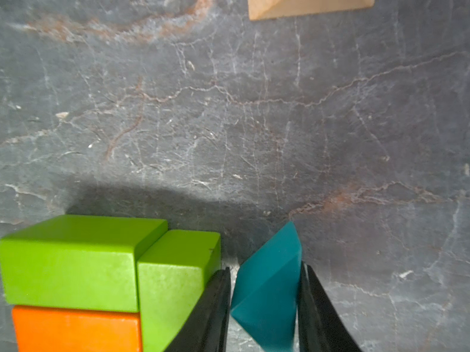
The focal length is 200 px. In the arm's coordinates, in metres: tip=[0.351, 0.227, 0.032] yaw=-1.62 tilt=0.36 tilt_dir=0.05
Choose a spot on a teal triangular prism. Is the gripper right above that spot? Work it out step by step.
Teal triangular prism: pixel (267, 296)
Spot straight below the gripper: (268, 289)
Offset right in the picture ≈ -0.001 m
Offset up in the picture ≈ 0.002 m
Picture right, in the arm's axes = (cos(yaw), sin(yaw)) = (cos(-1.62), sin(-1.62)) = (-0.049, -0.999)
Picture up, in the arm's axes = (-sin(yaw), cos(yaw)) = (0.999, -0.049)
Move = offset right × picture right + offset up × picture up = -0.001 × (-0.049, -0.999) + 0.002 × (0.999, -0.049) = (0.002, 0.001) m
Target = tip + move = (0.351, 0.227) + (0.002, 0.001) = (0.353, 0.228) m
Length of the move = √(0.002² + 0.001²) = 0.002 m
Lined up (within 0.02 m)? 0.002 < 0.02, so yes
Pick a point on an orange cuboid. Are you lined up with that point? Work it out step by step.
Orange cuboid: pixel (75, 332)
Spot straight below the gripper: (268, 289)
Offset right in the picture ≈ -0.089 m
Offset up in the picture ≈ -0.017 m
Picture right, in the arm's axes = (cos(yaw), sin(yaw)) = (cos(-1.62), sin(-1.62)) = (-0.049, -0.999)
Picture up, in the arm's axes = (-sin(yaw), cos(yaw)) = (0.999, -0.049)
Move = offset right × picture right + offset up × picture up = -0.089 × (-0.049, -0.999) + (-0.017) × (0.999, -0.049) = (-0.013, 0.090) m
Target = tip + move = (0.351, 0.227) + (-0.013, 0.090) = (0.338, 0.317) m
Length of the move = √((-0.013)² + 0.090²) = 0.091 m
Lined up (within 0.02 m)? 0.091 ≥ 0.02, so no
